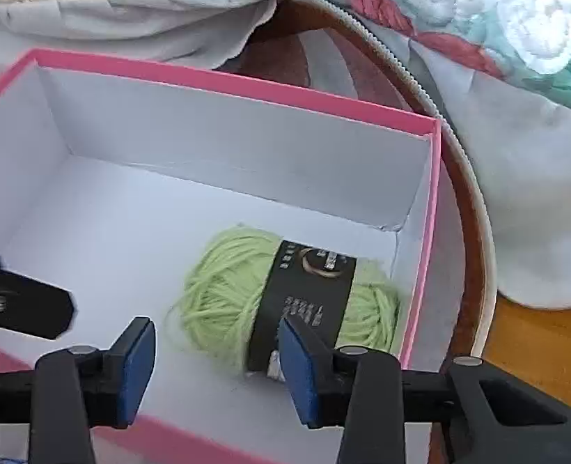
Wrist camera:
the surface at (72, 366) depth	3.3 inches
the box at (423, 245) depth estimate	9.6 inches
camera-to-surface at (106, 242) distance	14.1 inches
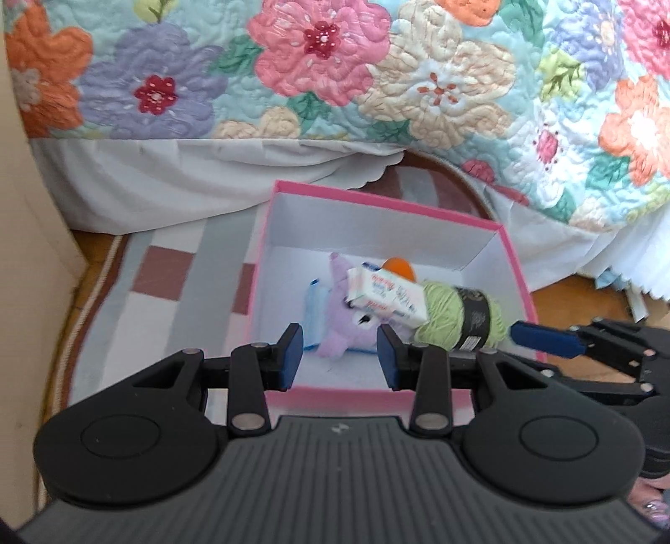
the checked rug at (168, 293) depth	12.7 inches
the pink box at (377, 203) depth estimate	13.2 inches
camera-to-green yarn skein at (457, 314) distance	12.3 inches
